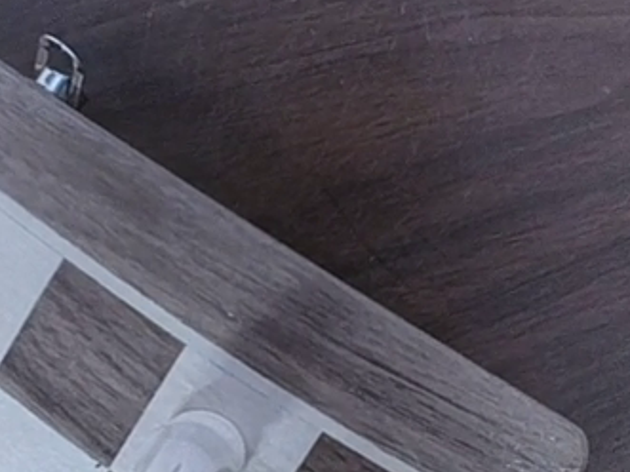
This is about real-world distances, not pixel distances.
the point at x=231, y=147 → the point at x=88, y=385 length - 65mm
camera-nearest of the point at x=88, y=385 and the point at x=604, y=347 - The point at x=88, y=385
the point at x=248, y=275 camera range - 123mm
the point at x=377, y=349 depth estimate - 122mm
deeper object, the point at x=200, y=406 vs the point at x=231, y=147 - The point at x=231, y=147
